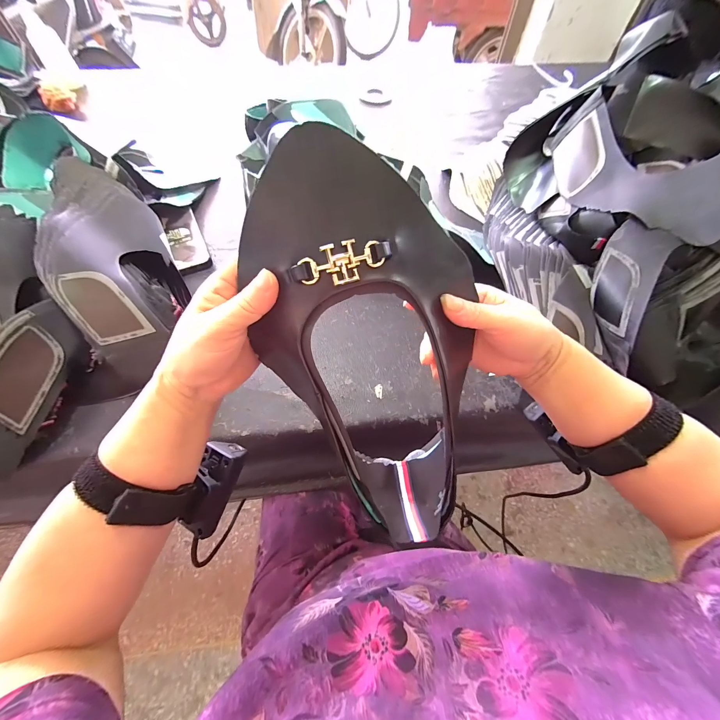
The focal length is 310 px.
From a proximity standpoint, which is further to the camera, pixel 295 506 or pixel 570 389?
pixel 295 506

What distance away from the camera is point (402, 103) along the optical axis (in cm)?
78.5

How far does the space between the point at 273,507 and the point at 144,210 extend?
419mm

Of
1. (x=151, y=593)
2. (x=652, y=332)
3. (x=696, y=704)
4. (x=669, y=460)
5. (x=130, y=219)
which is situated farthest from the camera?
(x=151, y=593)

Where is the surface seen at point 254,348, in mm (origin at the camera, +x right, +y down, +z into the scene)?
(-81, -9, 235)

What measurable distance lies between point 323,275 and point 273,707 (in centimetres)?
23.9

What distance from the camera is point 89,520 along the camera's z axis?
18.0cm

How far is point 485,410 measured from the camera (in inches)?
13.96

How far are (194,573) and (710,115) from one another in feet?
4.28

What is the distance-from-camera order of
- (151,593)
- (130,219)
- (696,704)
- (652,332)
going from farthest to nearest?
(151,593)
(130,219)
(652,332)
(696,704)

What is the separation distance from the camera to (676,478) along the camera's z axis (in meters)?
0.20

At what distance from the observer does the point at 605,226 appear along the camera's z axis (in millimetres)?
326

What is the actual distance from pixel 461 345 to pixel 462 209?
0.42m

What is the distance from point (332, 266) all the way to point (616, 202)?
330 millimetres

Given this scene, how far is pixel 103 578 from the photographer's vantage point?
0.18 meters

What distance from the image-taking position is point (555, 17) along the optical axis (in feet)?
4.64

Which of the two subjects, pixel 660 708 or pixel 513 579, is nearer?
pixel 660 708

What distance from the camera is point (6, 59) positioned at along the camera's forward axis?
81.4cm

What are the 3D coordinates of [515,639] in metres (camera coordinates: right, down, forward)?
(0.090, 0.162, 0.177)

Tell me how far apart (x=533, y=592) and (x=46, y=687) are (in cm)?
28.2

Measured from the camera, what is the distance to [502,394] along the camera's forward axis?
36.1 centimetres

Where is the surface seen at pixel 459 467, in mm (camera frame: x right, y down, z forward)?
(149, 161, 458)

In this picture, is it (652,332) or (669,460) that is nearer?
(669,460)
